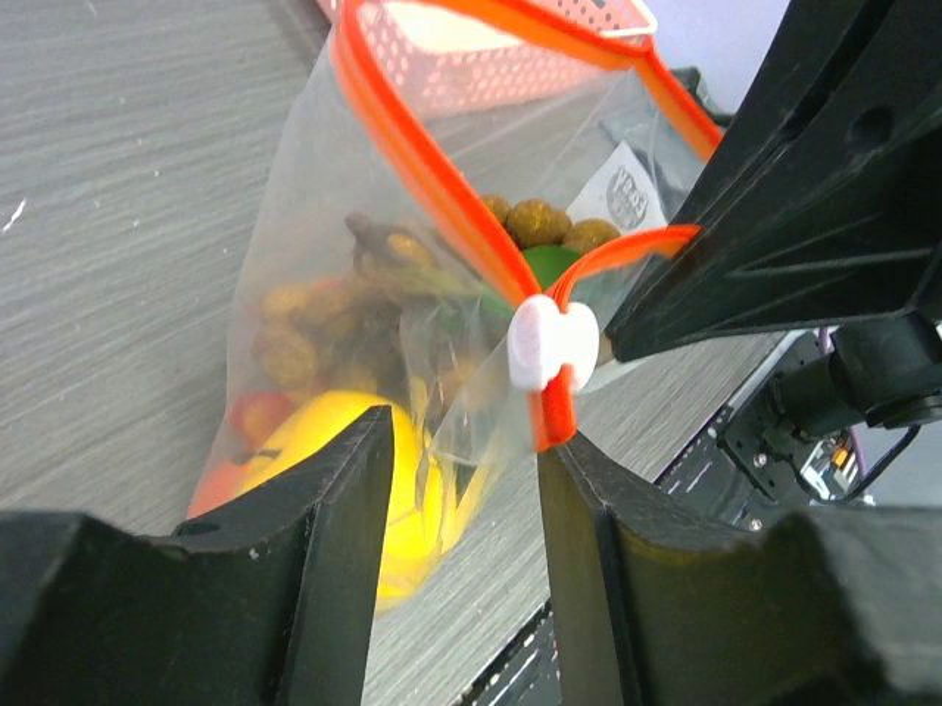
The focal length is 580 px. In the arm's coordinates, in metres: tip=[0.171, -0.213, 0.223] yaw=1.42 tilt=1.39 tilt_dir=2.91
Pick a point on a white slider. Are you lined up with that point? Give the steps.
White slider: pixel (548, 339)
Where the gripper would land if lowered straight down: (462, 421)
Error right in the image ≈ -0.007 m, after correcting for the viewing angle (in raw pixels, the point is right of the landing spot)
Error up in the image ≈ -0.008 m, after correcting for the viewing angle (in raw pixels, the point is above the landing spot)
Image right, in the arm's axes = (cos(yaw), sin(yaw)) = (cos(1.42), sin(1.42)) = (0.150, 0.989)
Image up, in the arm's axes = (-sin(yaw), cos(yaw)) = (-0.989, 0.150)
Move = error right * image right + error up * image up = -0.007 * (0.150, 0.989) + (-0.008) * (-0.989, 0.150) = (0.007, -0.008) m
New position = tip + move = (0.171, -0.213) + (0.007, -0.008) = (0.178, -0.221) m
Length of the move = sqrt(0.007^2 + (-0.008)^2) = 0.011 m
Lined up (within 0.02 m)? 0.011 < 0.02, so yes
